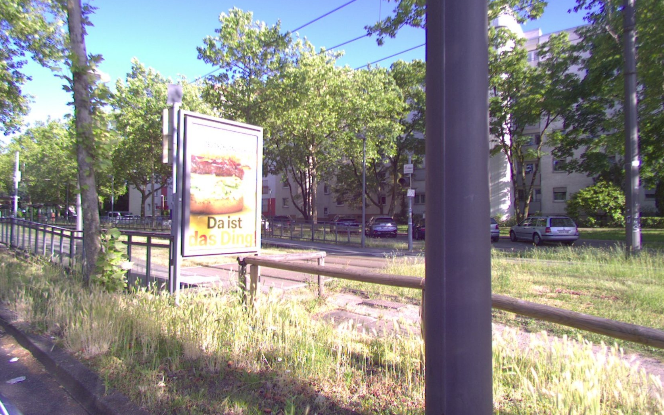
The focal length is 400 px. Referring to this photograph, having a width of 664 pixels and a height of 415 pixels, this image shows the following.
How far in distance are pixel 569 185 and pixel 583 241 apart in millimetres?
19052

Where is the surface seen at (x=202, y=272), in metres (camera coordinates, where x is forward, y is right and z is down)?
(9.36, -3.10, 1.53)

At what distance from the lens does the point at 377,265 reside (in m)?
11.3

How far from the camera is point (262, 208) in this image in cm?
630

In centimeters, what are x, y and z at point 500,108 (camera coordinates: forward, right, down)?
(200, 83, -48)

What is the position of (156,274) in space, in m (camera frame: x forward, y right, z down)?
(8.77, -3.98, 1.48)

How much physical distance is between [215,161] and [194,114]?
2.26 ft

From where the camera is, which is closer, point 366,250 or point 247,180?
point 247,180

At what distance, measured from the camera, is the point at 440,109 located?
2.03m

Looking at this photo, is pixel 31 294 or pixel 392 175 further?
pixel 392 175

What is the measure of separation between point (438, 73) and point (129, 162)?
39.1m

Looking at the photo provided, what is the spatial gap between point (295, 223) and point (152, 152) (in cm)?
2354

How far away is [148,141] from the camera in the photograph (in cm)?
3357

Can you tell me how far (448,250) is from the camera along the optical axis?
1463cm

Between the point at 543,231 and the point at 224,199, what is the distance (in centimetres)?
1858

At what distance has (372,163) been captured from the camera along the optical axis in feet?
128

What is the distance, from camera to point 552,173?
39273 mm

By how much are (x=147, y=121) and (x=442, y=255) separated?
24.5 metres

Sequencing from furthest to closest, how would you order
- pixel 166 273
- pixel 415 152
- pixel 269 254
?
pixel 415 152
pixel 166 273
pixel 269 254

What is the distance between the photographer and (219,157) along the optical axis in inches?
223

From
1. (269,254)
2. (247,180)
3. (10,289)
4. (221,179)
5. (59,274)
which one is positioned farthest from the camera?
(59,274)

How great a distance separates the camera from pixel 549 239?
19595 millimetres
